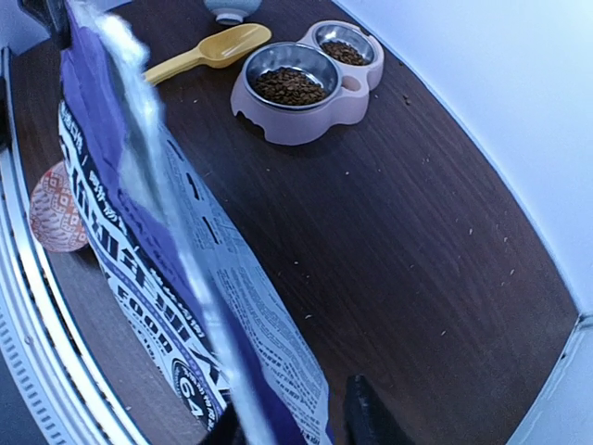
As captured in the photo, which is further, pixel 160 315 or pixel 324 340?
pixel 324 340

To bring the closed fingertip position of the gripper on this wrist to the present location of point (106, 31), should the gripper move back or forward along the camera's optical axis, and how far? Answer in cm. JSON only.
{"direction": "back", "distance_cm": 2.3}

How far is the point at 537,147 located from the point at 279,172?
1.539 ft

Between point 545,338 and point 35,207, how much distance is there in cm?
81.2

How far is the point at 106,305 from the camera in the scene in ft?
1.027

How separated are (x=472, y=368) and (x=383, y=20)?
2.246 ft

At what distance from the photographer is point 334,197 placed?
0.425 metres

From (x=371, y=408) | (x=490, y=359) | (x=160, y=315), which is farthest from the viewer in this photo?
(x=490, y=359)

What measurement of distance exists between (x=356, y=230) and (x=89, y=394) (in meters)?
0.400

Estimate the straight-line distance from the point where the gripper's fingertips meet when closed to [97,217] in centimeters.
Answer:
12.3

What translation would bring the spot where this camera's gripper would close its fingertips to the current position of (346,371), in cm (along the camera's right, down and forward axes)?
(5.3, 12.8, 25.6)

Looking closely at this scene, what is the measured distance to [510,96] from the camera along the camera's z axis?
1.476 ft

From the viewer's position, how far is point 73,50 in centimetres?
9.7

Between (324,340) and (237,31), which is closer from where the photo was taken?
(324,340)

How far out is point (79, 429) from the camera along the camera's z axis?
0.815ft

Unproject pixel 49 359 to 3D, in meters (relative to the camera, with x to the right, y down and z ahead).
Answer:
(-0.304, 0.168, 0.269)

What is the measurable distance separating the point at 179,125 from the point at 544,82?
1.939 feet

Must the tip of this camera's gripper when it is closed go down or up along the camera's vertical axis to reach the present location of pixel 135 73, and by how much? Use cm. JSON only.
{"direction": "up", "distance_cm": 9.5}

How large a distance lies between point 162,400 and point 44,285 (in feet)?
0.676

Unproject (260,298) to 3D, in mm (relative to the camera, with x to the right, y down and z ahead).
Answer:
(-25, 49, 190)

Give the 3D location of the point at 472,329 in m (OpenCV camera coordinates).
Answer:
(0.254, 0.162, 0.402)

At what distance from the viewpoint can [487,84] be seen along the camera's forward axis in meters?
0.475

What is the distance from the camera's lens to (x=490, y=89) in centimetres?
47.6

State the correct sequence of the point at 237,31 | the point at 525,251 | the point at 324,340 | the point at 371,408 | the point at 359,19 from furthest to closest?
1. the point at 359,19
2. the point at 525,251
3. the point at 237,31
4. the point at 324,340
5. the point at 371,408

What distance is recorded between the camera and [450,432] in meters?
0.340

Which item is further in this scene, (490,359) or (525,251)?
(525,251)

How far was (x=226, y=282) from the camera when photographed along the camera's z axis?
15.4cm
